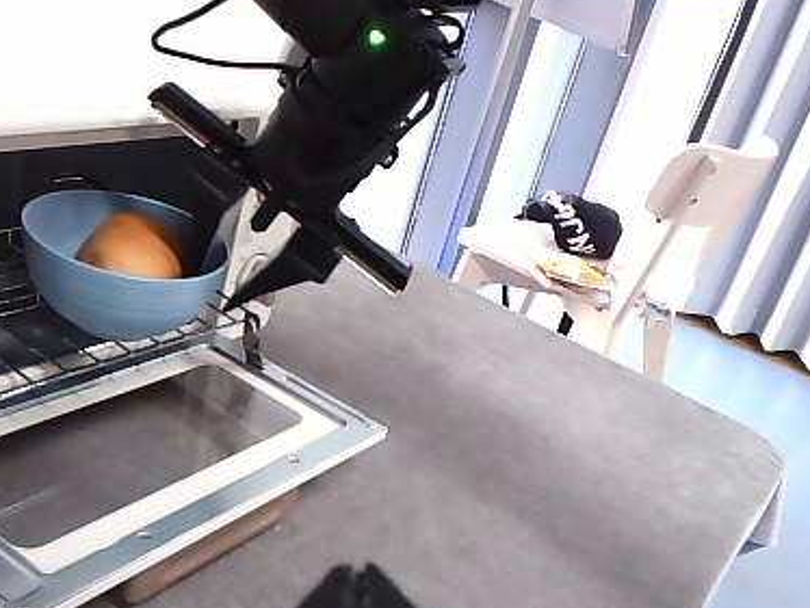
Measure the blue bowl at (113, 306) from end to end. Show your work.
True size ~ 13.3 cm
Edges: (29, 263), (224, 263)
Size in pixels = 224 - 29 = 195 px
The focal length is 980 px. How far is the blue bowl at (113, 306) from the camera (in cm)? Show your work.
Depth = focal length * true size / size in pixels = 980 * 13.3 / 195 = 66.8 cm
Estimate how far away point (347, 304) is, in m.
0.898
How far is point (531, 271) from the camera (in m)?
2.101
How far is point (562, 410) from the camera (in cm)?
82.6
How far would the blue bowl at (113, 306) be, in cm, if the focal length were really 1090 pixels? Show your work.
Depth = focal length * true size / size in pixels = 1090 * 13.3 / 195 = 74.3 cm
